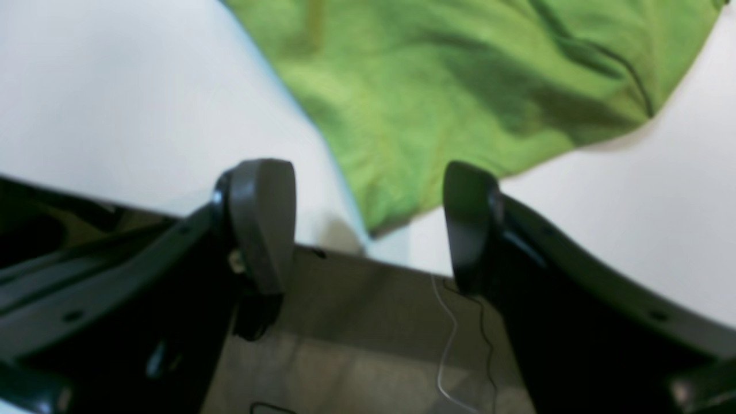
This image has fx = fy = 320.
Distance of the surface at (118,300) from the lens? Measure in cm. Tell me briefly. I'd say 5.4 centimeters.
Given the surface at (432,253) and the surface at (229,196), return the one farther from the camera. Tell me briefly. The surface at (432,253) is the farther one.
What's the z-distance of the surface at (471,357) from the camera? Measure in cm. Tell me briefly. It's 99.4 centimeters away.
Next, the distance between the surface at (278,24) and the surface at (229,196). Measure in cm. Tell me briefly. Approximately 8.5 centimeters.
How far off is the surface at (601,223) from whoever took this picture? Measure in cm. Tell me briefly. Close to 14.2 centimeters.
